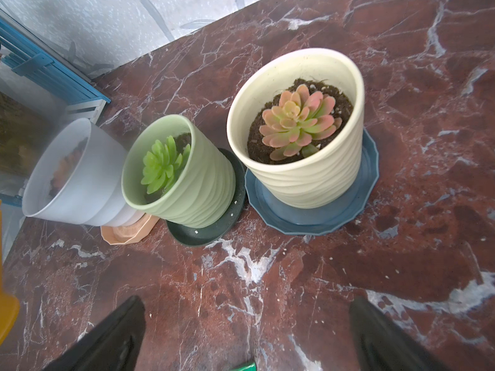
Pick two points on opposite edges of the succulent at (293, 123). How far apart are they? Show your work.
True span ~ 5.7 cm
Opposite edges: (263, 135), (332, 110)
Span in the image = sqrt((332 - 263)**2 + (135 - 110)**2) = 73 px
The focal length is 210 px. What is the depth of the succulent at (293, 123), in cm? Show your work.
Distance = focal length * true span / span in the image = 210 * 5.7 / 73 = 16.4 cm
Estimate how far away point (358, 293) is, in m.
0.182
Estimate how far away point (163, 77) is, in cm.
47.3
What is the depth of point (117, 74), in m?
0.598
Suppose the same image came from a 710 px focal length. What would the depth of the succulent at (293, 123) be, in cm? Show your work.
Distance = focal length * true span / span in the image = 710 * 5.7 / 73 = 55.4 cm
